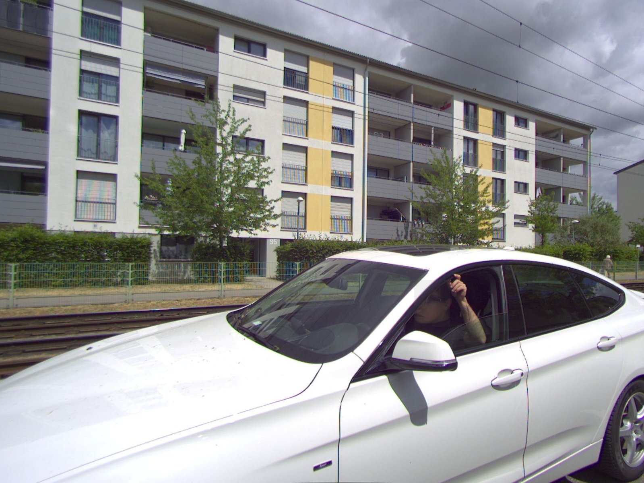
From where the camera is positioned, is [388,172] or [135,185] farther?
[388,172]

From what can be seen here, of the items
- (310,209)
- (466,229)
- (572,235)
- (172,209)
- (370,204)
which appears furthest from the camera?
(572,235)

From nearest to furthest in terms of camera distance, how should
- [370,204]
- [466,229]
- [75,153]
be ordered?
1. [75,153]
2. [466,229]
3. [370,204]

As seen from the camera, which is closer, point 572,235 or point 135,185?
point 135,185

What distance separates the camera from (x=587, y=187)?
123ft

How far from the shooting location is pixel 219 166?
18.2 meters

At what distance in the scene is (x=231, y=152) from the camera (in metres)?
18.9

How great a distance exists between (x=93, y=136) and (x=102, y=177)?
75.6 inches

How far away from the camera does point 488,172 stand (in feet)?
103

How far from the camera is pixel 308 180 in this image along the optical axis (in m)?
24.3

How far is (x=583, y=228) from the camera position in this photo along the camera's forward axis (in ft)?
103

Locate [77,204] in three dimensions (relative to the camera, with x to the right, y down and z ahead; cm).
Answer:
(-1139, -166, 1930)

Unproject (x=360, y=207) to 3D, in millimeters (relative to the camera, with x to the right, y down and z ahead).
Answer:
(2551, -2153, 25944)

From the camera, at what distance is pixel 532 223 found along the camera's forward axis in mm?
29240

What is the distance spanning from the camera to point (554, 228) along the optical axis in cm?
3271

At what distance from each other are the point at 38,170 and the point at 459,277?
23.5 metres

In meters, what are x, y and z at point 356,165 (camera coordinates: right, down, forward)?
(2.29, -4.80, 25.91)

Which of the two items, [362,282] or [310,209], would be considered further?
[310,209]

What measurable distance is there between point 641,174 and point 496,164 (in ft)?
129

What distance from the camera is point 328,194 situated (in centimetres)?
2497

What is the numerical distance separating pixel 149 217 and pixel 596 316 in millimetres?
20858

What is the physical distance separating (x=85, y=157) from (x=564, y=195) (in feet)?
135

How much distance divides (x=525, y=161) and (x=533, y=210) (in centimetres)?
665
